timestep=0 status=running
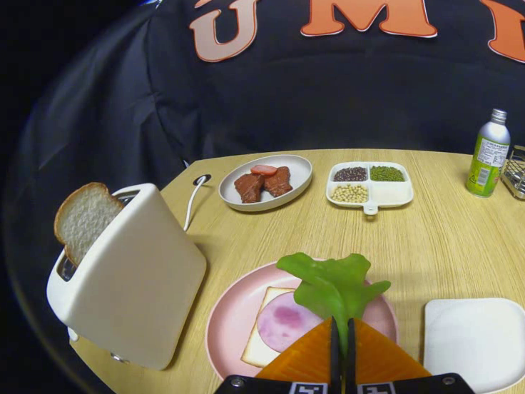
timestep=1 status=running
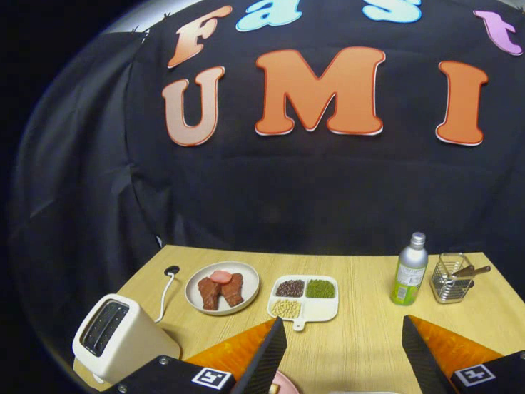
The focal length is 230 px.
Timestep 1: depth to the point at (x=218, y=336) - 40.3cm.
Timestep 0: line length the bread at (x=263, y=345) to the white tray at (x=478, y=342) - 22.0cm.
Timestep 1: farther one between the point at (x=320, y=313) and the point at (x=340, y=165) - The point at (x=340, y=165).
